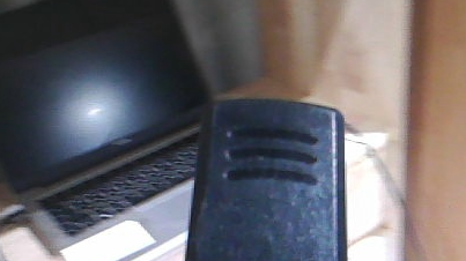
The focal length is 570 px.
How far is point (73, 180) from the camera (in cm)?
74.8
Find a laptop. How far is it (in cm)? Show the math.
Pixel: (83, 86)
Opposite edges: (2, 167), (199, 69)
Size in pixels = √((199 − 2)² + (167 − 69)²) = 220 px
True size ≈ 30.7 cm
Distance from the camera = focal length × true size ÷ size in pixels = 570 × 30.7 ÷ 220 = 79.5 cm
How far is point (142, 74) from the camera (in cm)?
81.4
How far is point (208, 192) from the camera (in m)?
0.112
